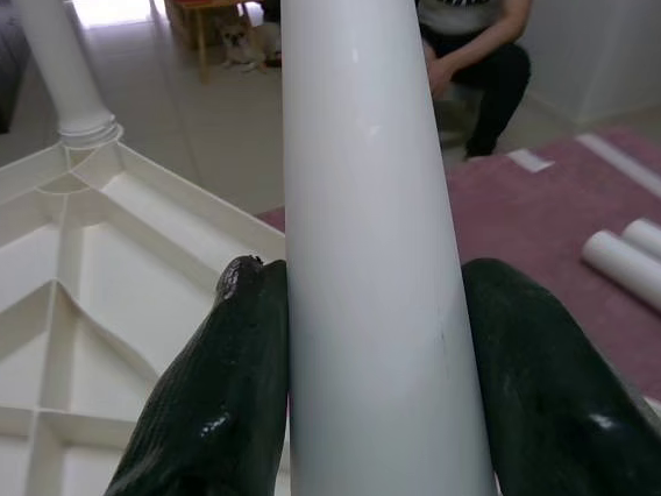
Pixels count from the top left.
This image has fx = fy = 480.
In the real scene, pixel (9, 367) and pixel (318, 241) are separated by 26.7 centimetres, point to point.
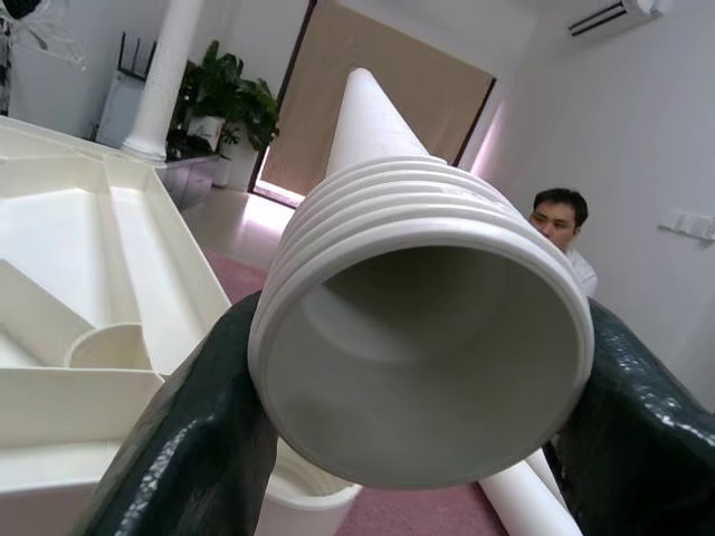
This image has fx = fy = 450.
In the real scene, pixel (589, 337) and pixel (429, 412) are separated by 3.0 centimetres, point to point.
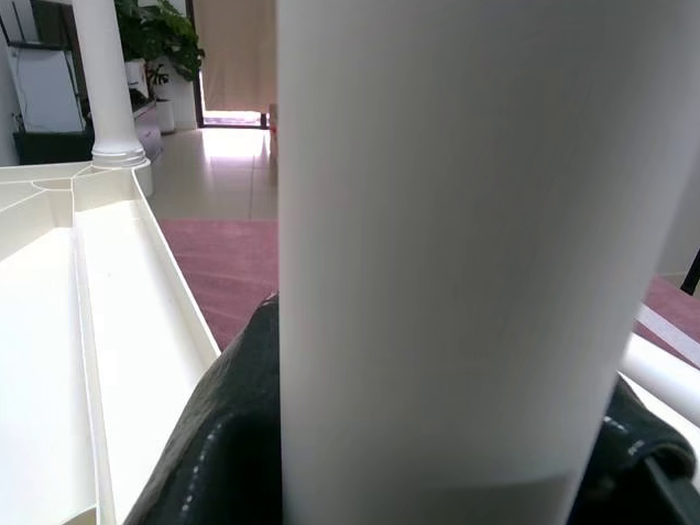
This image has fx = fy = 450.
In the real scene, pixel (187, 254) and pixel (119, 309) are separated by 10.9 centimetres, point to point.
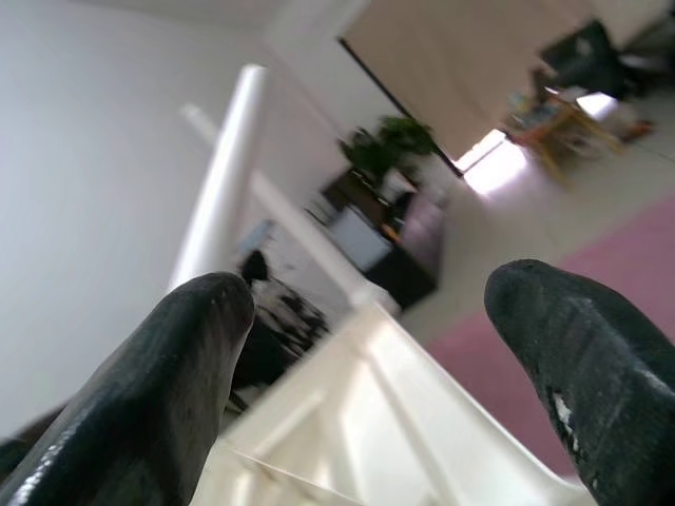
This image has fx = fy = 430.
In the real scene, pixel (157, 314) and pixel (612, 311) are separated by 7.5 centimetres, point to point.
